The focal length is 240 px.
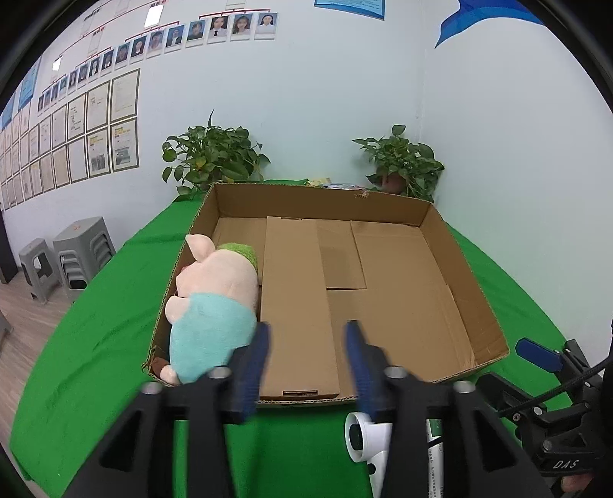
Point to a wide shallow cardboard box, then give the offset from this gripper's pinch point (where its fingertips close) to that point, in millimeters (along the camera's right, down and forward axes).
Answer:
(475,303), offset (274, 25, 180)

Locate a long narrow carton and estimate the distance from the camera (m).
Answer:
(299, 306), 0.268 m

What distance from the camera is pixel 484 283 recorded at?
510 mm

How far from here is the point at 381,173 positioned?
104.6 centimetres

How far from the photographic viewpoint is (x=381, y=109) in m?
1.010

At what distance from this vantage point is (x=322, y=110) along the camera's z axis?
1.015 metres

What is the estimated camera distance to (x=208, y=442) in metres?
0.045

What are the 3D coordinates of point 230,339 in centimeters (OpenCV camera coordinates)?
(-7.1, 6.8, 20.6)

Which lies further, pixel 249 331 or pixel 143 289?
pixel 143 289

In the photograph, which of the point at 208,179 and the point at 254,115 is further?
the point at 254,115

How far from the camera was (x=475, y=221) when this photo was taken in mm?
749

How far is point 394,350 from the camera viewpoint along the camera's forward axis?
0.990ft

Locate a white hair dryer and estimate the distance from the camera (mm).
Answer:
(364,436), 176 mm

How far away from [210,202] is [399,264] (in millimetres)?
363

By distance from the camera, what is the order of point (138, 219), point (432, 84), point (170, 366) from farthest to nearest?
point (138, 219) > point (432, 84) > point (170, 366)

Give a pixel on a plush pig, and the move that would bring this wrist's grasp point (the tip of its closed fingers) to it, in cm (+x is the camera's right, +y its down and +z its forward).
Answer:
(215, 303), offset (-9.2, 0.2, 9.2)

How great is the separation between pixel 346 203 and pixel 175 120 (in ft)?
3.788

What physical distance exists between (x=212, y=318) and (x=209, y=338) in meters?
0.021

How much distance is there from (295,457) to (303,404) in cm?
6.7

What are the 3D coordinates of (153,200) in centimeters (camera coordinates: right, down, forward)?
(-94.6, -40.8, 118.7)

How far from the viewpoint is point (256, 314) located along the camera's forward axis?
0.256 m
